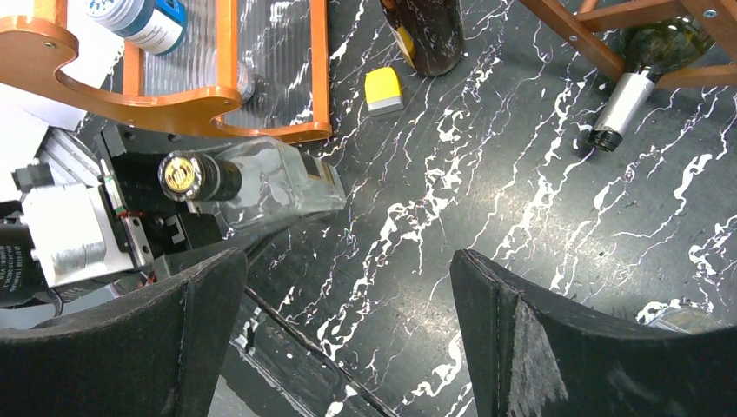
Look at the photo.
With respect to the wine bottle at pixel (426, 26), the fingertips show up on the left side of the frame.
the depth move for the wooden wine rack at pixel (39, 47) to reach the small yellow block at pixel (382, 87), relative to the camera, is farther
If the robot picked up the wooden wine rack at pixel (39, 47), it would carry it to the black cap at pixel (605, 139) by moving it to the right in the frame.
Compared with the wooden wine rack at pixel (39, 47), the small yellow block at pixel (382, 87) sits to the right in the photo.
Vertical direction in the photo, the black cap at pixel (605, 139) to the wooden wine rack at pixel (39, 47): up.
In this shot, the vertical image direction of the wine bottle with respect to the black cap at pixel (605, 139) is up.
